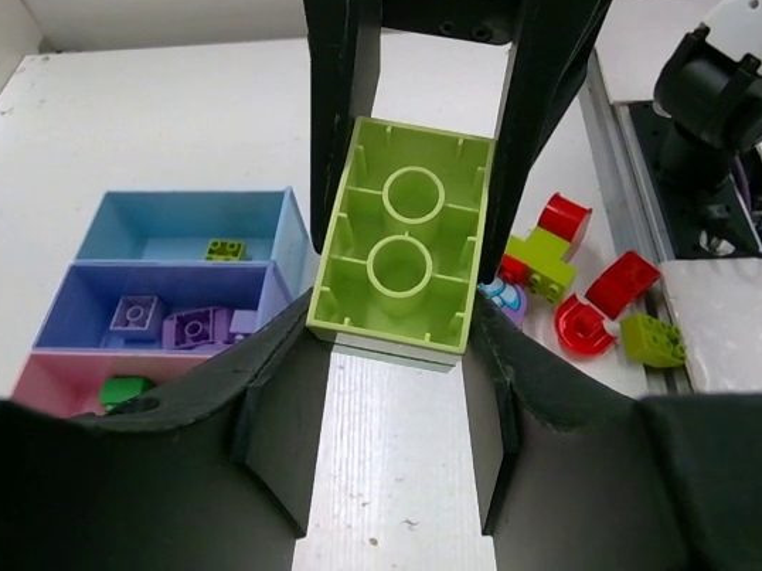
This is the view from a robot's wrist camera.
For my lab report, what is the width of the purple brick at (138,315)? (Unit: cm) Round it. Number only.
4
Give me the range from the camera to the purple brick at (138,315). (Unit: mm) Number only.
466
